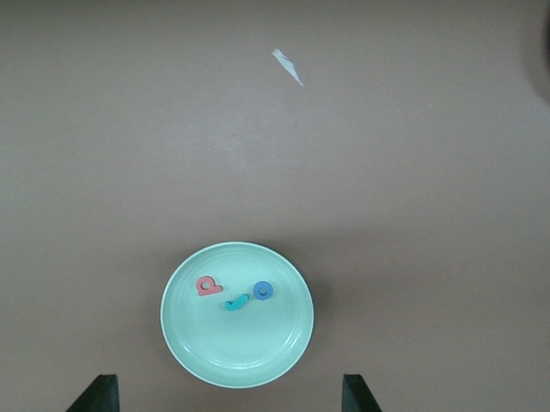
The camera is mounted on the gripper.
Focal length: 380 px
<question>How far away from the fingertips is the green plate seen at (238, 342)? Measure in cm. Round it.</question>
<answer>36</answer>
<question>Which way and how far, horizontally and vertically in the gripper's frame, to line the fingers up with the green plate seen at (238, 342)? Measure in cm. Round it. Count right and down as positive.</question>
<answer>[-1, 11]</answer>
